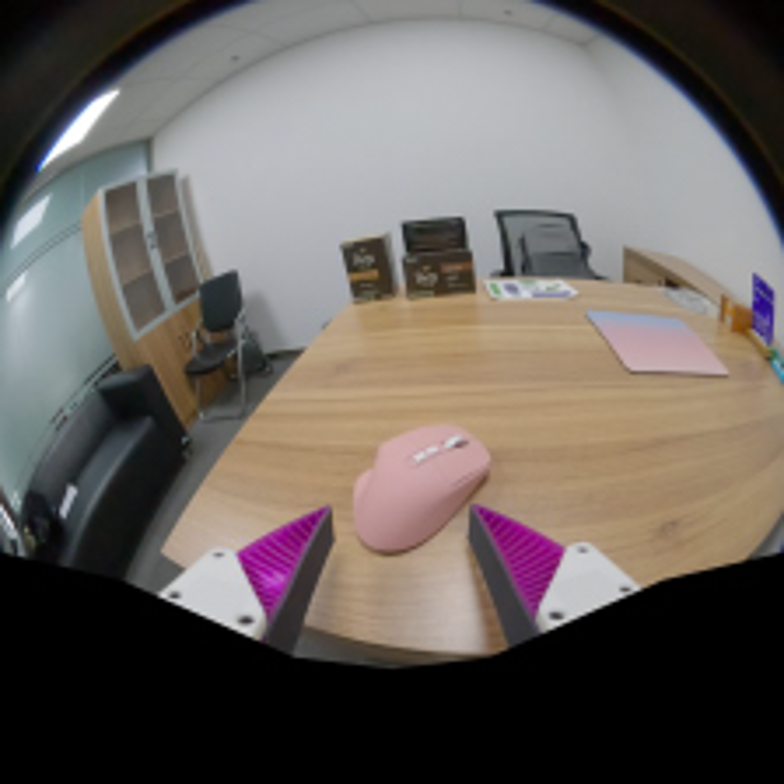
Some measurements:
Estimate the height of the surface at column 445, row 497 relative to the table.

0.022 m

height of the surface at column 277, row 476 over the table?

0.000 m

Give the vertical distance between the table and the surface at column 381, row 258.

0.095 m

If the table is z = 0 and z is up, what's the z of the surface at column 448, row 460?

0.032 m

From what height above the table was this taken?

0.209 m

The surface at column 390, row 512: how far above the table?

0.025 m

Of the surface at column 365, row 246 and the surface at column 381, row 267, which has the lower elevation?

the surface at column 381, row 267

